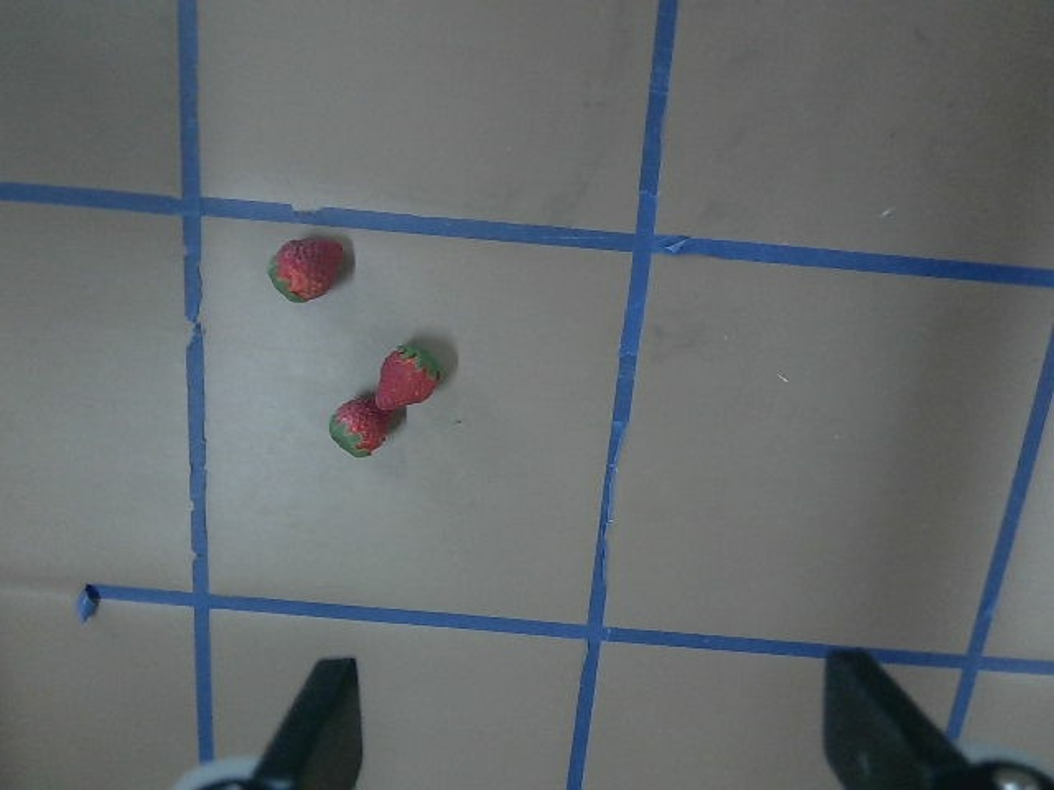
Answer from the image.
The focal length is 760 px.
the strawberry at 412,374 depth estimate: 403 millimeters
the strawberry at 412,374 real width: 31 millimeters
